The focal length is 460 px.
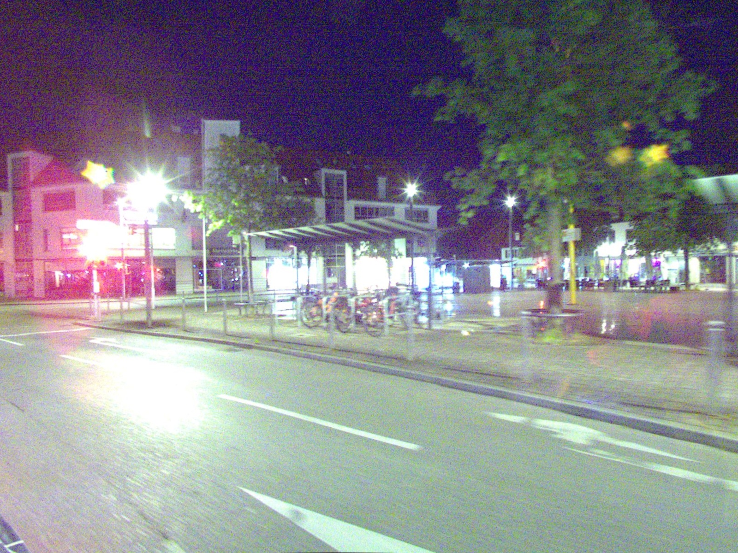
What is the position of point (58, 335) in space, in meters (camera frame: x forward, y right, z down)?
(13.30, -9.33, 1.74)

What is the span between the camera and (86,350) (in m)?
10.1

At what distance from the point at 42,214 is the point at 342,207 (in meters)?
30.4

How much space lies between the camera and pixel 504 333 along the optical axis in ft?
32.5

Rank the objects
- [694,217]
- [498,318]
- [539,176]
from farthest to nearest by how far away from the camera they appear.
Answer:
[694,217]
[498,318]
[539,176]

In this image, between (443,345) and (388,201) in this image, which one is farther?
(388,201)

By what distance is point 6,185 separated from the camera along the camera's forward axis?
4235cm

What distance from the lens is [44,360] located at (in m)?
8.76

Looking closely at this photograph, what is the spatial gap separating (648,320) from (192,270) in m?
40.4

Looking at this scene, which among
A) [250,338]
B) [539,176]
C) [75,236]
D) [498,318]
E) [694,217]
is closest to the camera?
[539,176]

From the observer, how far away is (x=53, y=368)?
25.6ft

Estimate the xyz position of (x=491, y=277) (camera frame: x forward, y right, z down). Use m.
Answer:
(37.12, 9.63, 0.09)

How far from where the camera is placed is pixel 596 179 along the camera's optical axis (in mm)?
9324

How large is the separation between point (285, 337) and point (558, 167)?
6897 millimetres

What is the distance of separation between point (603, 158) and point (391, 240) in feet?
16.2

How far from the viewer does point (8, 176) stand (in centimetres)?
4172

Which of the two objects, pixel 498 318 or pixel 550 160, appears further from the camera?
pixel 498 318

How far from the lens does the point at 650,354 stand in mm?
7428

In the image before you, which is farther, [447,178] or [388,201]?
[388,201]

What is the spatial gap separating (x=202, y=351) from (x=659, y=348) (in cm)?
864

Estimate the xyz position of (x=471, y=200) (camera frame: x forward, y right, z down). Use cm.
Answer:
(1049, 229, -166)

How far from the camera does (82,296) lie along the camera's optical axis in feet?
130

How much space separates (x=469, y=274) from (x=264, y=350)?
29954 millimetres
